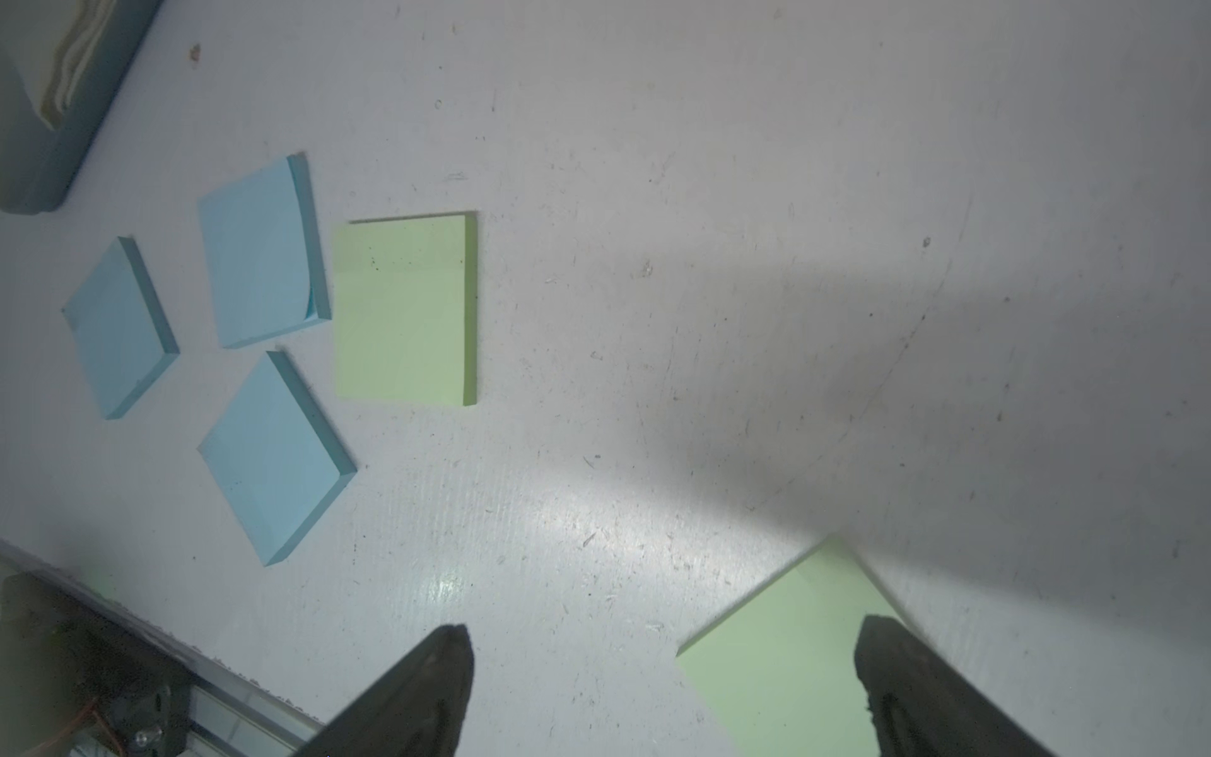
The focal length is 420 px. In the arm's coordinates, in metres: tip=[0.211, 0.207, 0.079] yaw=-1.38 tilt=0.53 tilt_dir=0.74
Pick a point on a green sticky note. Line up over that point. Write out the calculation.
Green sticky note: at (405, 261)
Spot straight below the gripper: (691, 532)
Error right in the picture: about -0.134 m
Error up in the picture: about 0.106 m
Picture right, in the arm's axes = (cos(yaw), sin(yaw)) = (cos(-1.38), sin(-1.38)) = (0.190, -0.982)
Picture up, in the arm's axes = (-sin(yaw), cos(yaw)) = (0.982, 0.190)
Move = error right * picture right + error up * picture up = -0.134 * (0.190, -0.982) + 0.106 * (0.982, 0.190) = (0.079, 0.152) m
Target = tip + move = (0.211, 0.207) + (0.079, 0.152) = (0.290, 0.359) m
Length of the move = sqrt(0.079^2 + 0.152^2) = 0.171 m
Lined up before moving (within 0.02 m)? 0.171 >= 0.02, so no
